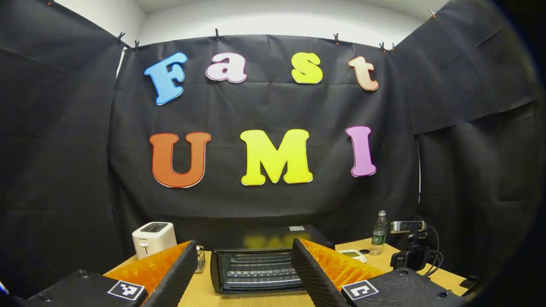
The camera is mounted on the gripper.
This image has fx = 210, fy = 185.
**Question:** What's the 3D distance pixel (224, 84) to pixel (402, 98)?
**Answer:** approx 1.085 meters

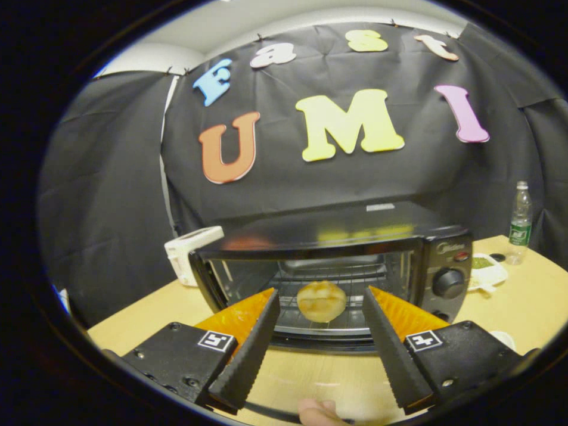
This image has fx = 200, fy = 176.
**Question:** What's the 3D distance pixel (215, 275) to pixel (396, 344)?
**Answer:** approx 0.236 meters

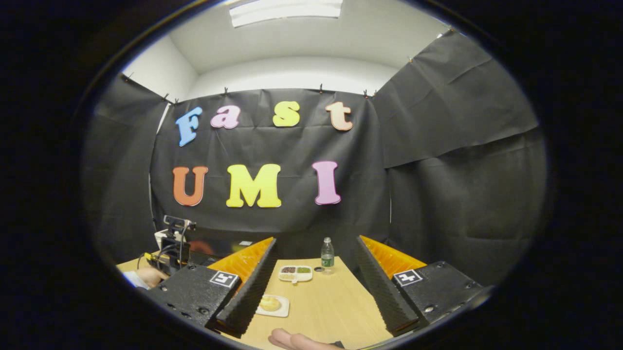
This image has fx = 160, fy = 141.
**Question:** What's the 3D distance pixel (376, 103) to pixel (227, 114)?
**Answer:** approx 1.239 meters

